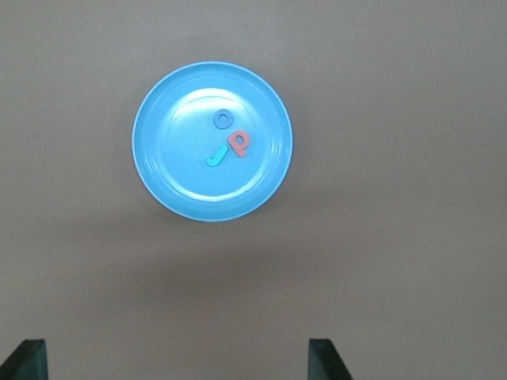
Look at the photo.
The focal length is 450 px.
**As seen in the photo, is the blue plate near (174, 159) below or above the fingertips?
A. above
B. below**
A

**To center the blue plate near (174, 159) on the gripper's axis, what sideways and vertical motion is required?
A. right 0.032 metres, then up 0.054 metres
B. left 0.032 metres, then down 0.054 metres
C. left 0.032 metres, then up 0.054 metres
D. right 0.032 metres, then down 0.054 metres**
C

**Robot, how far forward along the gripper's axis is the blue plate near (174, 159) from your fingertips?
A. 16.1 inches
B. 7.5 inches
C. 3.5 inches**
A

